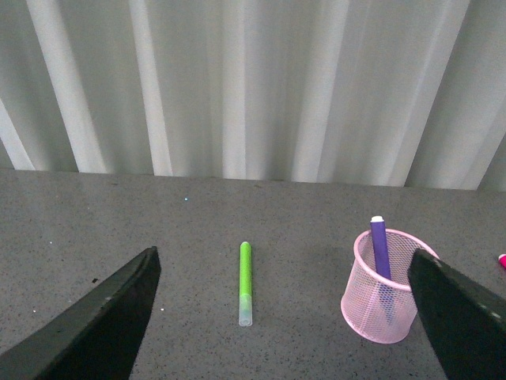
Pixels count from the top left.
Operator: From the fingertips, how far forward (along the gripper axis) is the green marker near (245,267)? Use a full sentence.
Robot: Measured along the approach axis, the fingertips are short of the green marker near (245,267) by 24.8cm.
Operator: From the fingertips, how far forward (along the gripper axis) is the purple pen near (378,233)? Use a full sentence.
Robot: Measured along the approach axis, the fingertips are short of the purple pen near (378,233) by 20.5cm.
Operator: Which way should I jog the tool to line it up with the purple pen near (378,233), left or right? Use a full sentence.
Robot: Relative to the end effector, the purple pen near (378,233) falls on the right.
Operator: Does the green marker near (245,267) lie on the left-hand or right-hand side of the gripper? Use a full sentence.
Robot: Aligning the TCP with the green marker near (245,267) requires a shift to the left.
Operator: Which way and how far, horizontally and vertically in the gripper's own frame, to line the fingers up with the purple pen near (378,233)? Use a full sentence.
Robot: The alignment correction needed for the purple pen near (378,233) in the gripper's frame is 13.1cm right and 14.3cm down.
